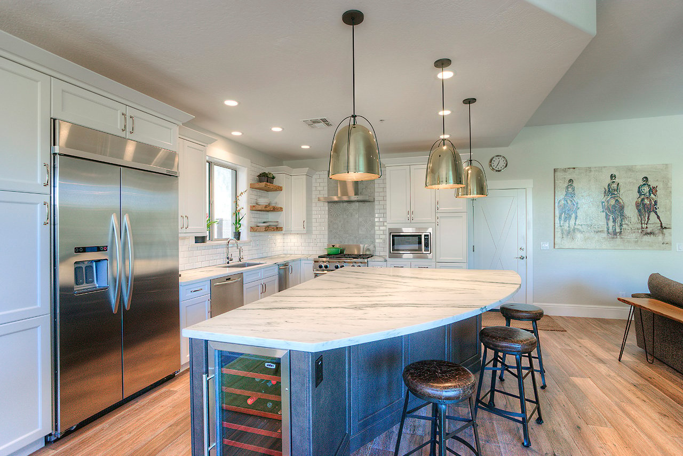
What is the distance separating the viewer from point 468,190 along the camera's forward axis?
3197 mm

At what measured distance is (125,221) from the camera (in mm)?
2643

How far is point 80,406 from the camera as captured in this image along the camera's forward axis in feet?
7.67

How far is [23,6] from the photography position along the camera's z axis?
1.92 meters

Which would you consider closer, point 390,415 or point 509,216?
point 390,415

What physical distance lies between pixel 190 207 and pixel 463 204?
3838mm

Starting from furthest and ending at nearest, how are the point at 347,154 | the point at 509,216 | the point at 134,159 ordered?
the point at 509,216
the point at 134,159
the point at 347,154

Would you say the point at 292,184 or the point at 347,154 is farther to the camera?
the point at 292,184

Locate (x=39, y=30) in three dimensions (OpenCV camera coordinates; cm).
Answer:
(-193, -127, 216)

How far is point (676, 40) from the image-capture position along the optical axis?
2838 mm

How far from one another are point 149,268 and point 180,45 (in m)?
1.75

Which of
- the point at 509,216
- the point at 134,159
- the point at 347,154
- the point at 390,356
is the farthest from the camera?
the point at 509,216

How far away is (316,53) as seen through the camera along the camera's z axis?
2461 mm

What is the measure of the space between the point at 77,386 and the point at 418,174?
4745 mm

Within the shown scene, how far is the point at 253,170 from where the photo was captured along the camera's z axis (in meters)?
5.46

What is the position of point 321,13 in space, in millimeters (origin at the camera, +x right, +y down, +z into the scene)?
(-118, -1272, 1993)

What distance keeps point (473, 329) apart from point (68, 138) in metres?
3.49

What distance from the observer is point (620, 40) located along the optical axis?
278 centimetres

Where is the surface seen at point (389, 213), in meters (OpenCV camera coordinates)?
(0.79, -0.24, 5.51)

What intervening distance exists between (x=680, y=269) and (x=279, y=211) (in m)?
6.23

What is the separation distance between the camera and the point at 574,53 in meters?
2.47

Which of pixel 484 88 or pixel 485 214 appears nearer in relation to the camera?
pixel 484 88

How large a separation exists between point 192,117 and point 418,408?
3.08 meters
